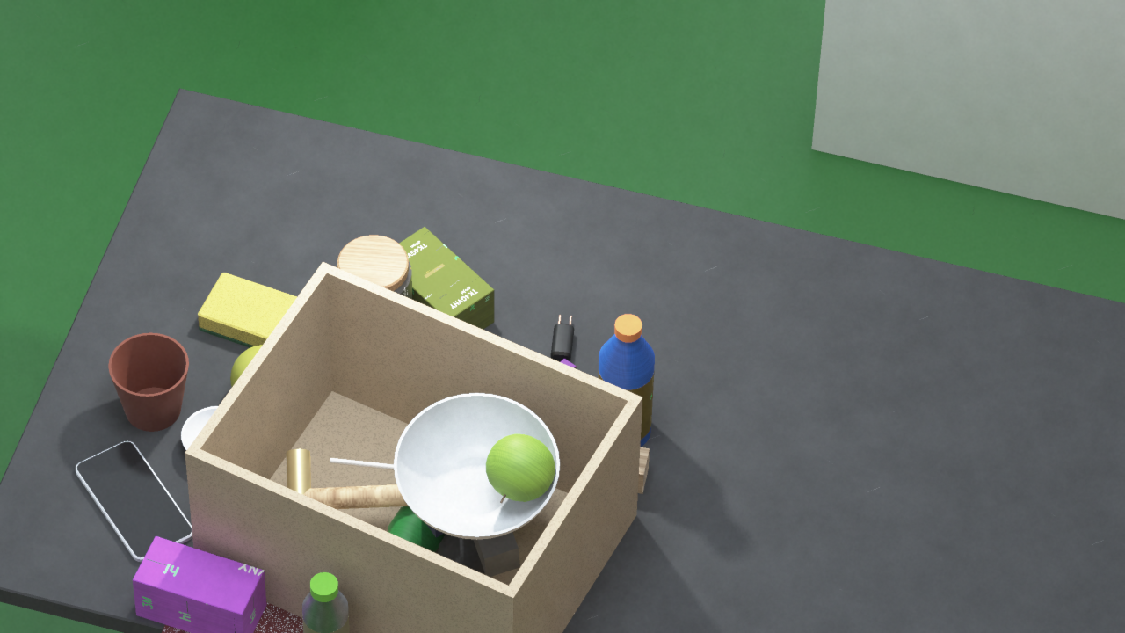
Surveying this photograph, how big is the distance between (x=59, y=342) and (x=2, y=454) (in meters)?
0.20

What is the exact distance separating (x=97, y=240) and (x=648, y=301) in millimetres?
1312

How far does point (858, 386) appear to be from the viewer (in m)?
4.91

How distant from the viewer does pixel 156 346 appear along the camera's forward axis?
4.84 meters

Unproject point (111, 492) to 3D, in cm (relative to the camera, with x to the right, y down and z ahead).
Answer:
(-51.0, 19.9, 479.0)

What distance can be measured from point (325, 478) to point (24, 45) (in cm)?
166.1

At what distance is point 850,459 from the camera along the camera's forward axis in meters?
4.85

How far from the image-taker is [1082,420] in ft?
16.03

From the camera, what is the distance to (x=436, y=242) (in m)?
4.95

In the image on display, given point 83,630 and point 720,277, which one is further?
point 83,630

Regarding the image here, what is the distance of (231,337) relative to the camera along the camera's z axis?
4.93 meters

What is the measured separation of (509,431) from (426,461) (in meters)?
0.10

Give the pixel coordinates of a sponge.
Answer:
(243, 310)

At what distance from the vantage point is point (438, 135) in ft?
20.27

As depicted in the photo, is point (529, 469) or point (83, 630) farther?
point (83, 630)

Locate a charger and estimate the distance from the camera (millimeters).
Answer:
(562, 341), 4921 millimeters

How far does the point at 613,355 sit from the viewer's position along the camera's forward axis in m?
4.73

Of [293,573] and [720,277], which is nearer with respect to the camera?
[293,573]

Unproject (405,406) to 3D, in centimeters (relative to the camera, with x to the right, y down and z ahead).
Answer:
(-17.9, 10.3, 483.8)
